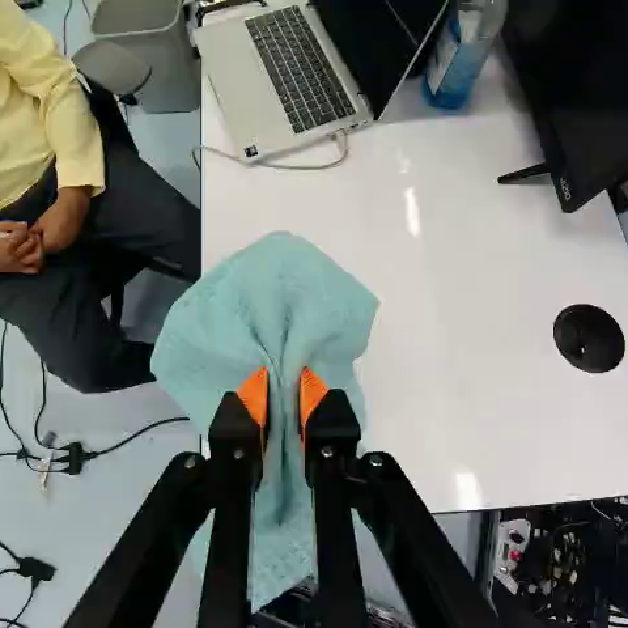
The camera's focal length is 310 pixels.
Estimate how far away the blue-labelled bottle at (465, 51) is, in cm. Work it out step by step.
Physical size ≈ 7.3 cm
Edge pixels: (437, 40), (486, 60)
Apparent size = √((486 - 437)² + (60 - 40)²) = 53 px
Depth = focal length × physical size / apparent size = 310 × 7.3 / 53 = 42.7 cm
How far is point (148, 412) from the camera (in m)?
1.172
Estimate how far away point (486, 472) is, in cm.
35.6
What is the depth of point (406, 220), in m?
0.451
